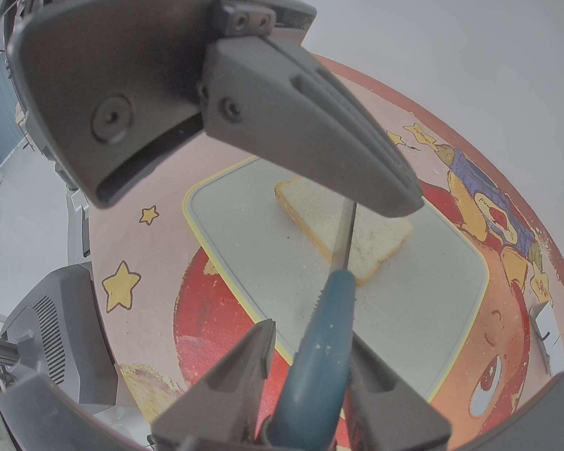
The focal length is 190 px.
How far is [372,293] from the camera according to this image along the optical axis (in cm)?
12.6

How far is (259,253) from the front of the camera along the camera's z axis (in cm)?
14.1

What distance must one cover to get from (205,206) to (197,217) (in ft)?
0.039

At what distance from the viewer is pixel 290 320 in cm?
11.8

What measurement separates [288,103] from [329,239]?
11.1 centimetres

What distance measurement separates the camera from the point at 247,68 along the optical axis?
36 millimetres

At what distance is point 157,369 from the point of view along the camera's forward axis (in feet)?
0.326

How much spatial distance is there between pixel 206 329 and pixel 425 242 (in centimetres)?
19.5

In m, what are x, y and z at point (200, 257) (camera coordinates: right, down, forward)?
(-0.063, 0.025, 0.141)

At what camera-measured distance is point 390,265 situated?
0.448 ft

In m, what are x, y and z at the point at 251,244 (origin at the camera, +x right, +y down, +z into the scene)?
(-0.023, 0.014, 0.145)

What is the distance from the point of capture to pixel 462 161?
22.3cm

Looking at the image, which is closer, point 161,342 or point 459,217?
point 161,342

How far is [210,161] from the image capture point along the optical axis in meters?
0.193

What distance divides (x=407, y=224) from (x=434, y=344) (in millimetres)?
102

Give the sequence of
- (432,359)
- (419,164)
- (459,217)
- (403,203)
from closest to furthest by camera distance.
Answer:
1. (403,203)
2. (432,359)
3. (459,217)
4. (419,164)

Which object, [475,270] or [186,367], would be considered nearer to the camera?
[186,367]
